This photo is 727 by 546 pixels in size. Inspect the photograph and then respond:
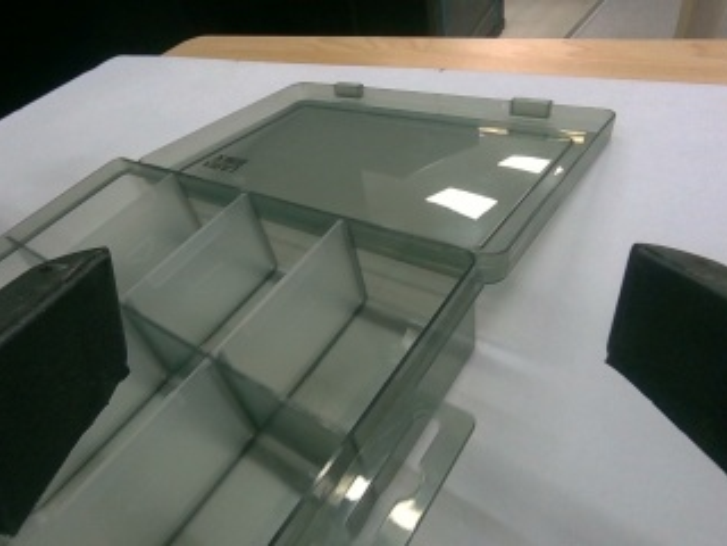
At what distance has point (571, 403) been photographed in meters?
0.151

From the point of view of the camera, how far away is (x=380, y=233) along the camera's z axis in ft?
0.518

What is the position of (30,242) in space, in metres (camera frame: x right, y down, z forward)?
(-0.151, -0.014, 0.212)

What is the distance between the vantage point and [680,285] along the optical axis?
7.2 centimetres

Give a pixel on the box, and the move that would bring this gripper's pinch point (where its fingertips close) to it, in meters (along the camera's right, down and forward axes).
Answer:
(305, 260), offset (-0.020, -0.010, 0.043)

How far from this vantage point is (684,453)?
136 millimetres

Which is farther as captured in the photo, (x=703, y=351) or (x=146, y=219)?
(x=146, y=219)

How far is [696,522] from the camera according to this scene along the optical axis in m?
0.124

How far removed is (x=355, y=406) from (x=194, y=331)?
7.1cm

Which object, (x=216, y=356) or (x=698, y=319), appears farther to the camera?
(x=216, y=356)

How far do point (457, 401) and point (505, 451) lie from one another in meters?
0.021

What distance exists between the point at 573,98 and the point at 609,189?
8.4cm

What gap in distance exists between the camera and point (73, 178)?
1.087ft

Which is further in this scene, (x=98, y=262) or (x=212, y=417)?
(x=212, y=417)

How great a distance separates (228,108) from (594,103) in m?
0.244

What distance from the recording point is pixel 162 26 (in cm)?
93.2

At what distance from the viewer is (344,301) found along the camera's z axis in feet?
0.595

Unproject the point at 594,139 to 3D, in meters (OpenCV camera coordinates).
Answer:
(0.105, -0.061, 0.232)
